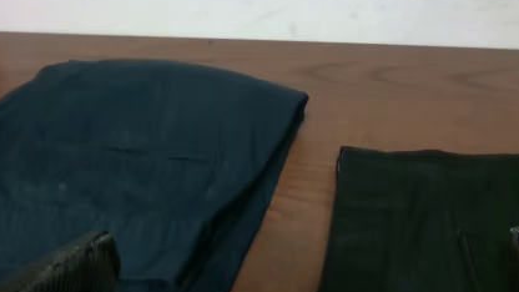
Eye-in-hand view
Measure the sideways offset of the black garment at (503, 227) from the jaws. Relative to the jaws, the side-to-side position of the black garment at (503, 227) is 143 mm to the right.
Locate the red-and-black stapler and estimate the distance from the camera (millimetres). I can't see the red-and-black stapler here.
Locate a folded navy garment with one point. (109, 169)
